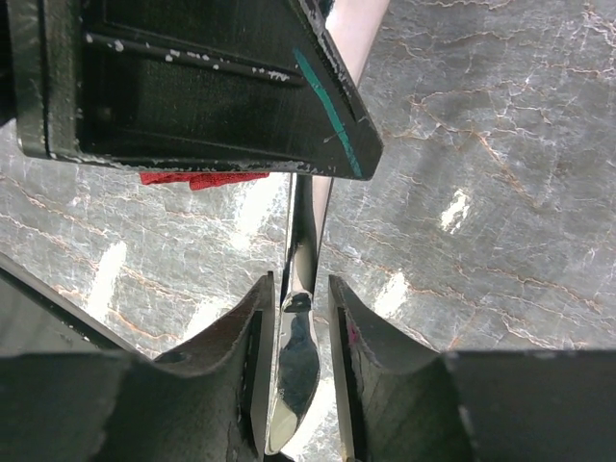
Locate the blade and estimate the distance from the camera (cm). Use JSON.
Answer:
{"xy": [301, 365], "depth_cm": 14.0}

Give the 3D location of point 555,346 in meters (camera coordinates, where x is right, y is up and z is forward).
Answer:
(0.137, -0.063, 0.205)

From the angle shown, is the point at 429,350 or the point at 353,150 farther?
the point at 353,150

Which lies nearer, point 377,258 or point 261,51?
point 261,51

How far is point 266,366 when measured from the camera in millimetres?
111

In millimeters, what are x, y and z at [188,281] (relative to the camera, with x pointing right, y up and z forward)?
(-83, -35, 265)

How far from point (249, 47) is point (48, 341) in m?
0.348

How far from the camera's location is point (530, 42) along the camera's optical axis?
0.174 m

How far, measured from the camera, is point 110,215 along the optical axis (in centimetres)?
27.1

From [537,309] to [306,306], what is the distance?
0.469ft

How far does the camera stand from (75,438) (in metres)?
0.030

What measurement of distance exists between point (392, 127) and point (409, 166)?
23mm

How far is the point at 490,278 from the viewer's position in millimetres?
206

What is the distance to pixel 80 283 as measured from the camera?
0.297 meters

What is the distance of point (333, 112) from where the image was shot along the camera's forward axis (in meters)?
0.097

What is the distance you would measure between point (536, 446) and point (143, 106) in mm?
83

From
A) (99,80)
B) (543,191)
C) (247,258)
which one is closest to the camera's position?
(99,80)

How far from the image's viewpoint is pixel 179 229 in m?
0.256
